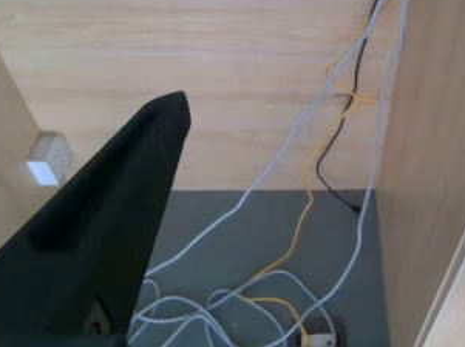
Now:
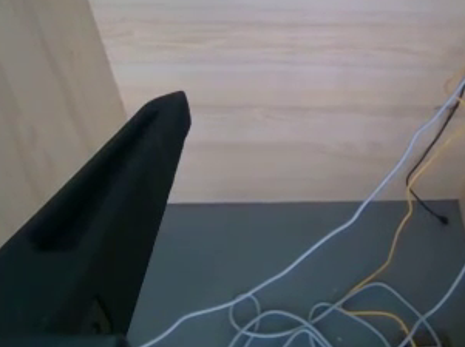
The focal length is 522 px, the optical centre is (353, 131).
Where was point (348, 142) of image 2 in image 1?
[251, 129]
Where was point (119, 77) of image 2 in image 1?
[9, 63]
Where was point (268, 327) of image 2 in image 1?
[163, 313]
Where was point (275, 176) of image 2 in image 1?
[185, 163]
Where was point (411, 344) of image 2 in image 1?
[302, 331]
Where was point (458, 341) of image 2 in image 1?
[351, 328]
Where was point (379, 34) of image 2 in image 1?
[261, 20]
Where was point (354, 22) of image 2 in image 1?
[233, 7]
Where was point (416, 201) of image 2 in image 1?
[325, 190]
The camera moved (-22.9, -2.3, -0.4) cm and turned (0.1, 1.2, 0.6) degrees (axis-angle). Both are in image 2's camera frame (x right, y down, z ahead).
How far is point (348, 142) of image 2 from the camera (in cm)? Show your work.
In image 1: (251, 129)
Lens distortion: small
Corrected for the turn = (251, 129) rotated by (-0.1, -1.2, -0.6) degrees = (240, 131)
Shift in x = 240 − 348 = -108 px
Pixels from centre = 240 − 353 = -113 px
Depth = (focal length × move right − pixels from centre × move ahead) / shift = (522 × (-22.9) − (-113) × (-0.4)) / (-108) = (-11953.8 − 45.2) / (-108) = -11999 / (-108) = 111.1 cm
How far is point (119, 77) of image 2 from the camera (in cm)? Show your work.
In image 1: (9, 63)
Lens distortion: small
Corrected for the turn = (9, 63) rotated by (-0.1, -1.2, -0.6) degrees = (-8, 67)
Shift in x = -8 − 119 = -127 px
Pixels from centre = -8 − 353 = -361 px
Depth = (focal length × move right − pixels from centre × move ahead) / shift = (522 × (-22.9) − (-361) × (-0.4)) / (-127) = (-11953.8 − 144.4) / (-127) = -12098.2 / (-127) = 95.3 cm
